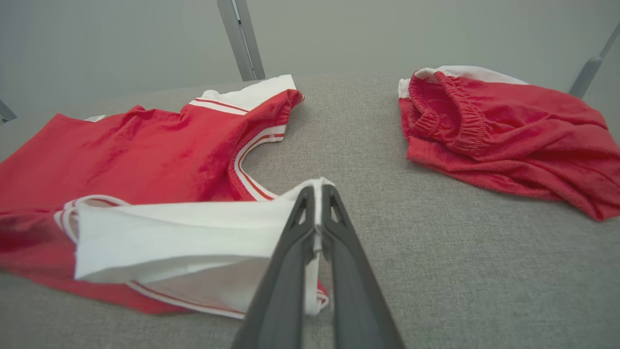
Of the spot at pixel (325, 150) and the white sleeve at (184, 227), the shallower in depth is the white sleeve at (184, 227).
From where the picture was taken, the spot at pixel (50, 175) is about 26.0 cm away.
The distance between the lens and the spot at pixel (320, 155) is 24.0 cm.
Checking the spot at pixel (455, 321) against the spot at pixel (456, 158), the one with less depth is the spot at pixel (455, 321).
